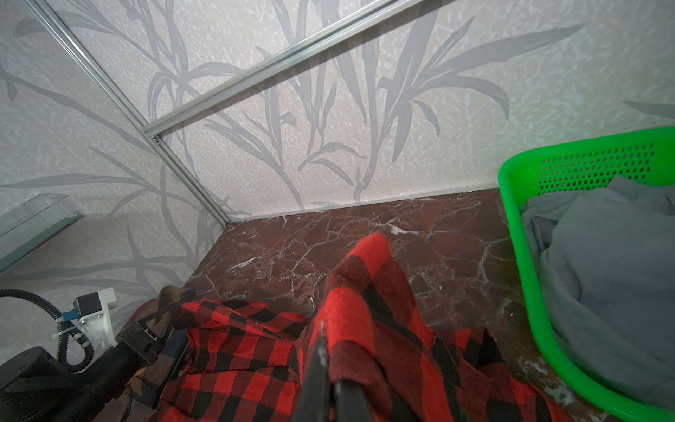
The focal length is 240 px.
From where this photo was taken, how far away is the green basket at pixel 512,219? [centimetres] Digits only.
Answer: 34.5
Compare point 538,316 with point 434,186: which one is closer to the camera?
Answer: point 538,316
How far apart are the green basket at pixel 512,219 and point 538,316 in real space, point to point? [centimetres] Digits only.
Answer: 13.7
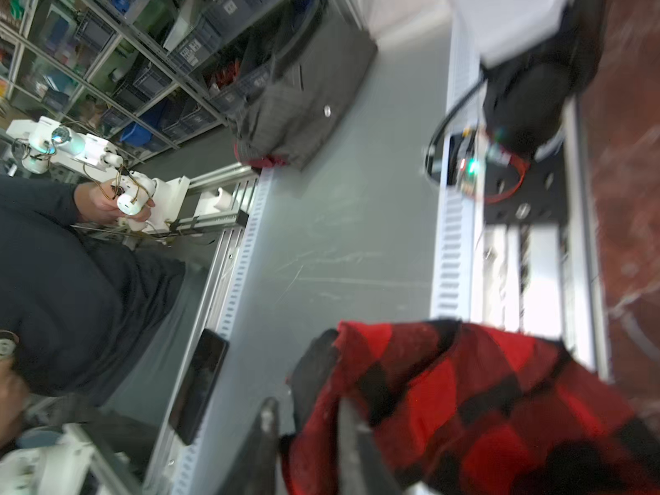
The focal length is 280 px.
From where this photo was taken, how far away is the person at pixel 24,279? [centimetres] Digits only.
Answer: 57.7
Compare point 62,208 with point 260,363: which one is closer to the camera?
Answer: point 260,363
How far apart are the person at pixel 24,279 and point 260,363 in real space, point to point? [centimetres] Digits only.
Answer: 61.5
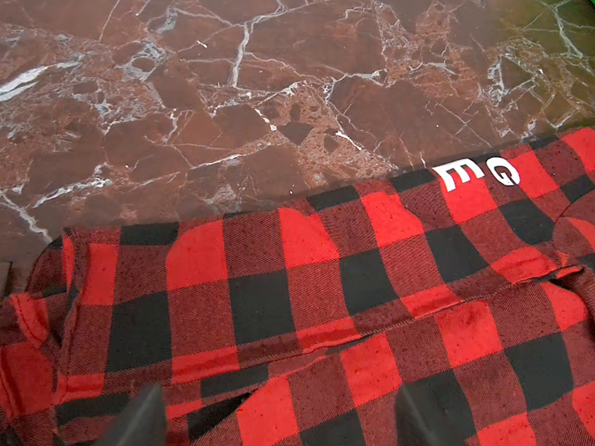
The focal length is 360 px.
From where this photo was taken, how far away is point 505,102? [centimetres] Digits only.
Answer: 38.8
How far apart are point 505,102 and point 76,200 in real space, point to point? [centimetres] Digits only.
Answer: 41.7
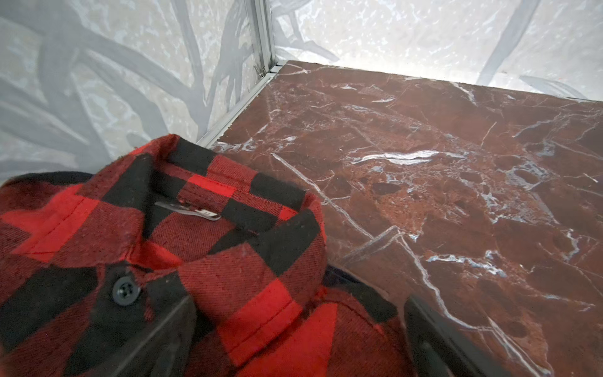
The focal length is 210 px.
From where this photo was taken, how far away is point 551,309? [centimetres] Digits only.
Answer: 14.5
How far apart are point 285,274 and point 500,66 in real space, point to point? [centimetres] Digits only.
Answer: 44.4
